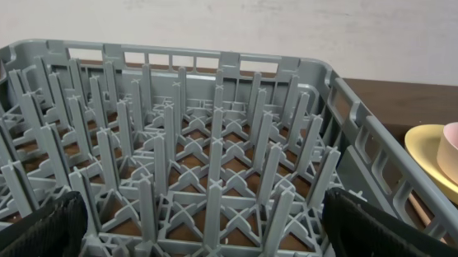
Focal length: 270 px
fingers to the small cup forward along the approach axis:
7.8 in
